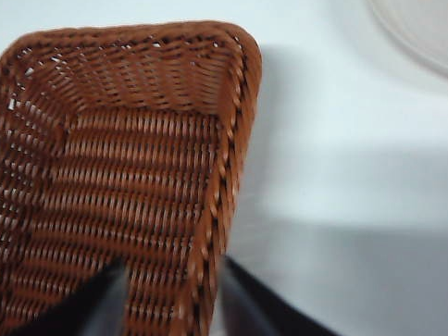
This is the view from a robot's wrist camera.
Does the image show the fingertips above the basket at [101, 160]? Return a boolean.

False.

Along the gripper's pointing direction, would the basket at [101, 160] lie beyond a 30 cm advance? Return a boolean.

False

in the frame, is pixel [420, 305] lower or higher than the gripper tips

Lower.

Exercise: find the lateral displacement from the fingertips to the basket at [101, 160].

53 mm to the left.

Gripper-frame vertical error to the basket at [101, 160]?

22 mm down.

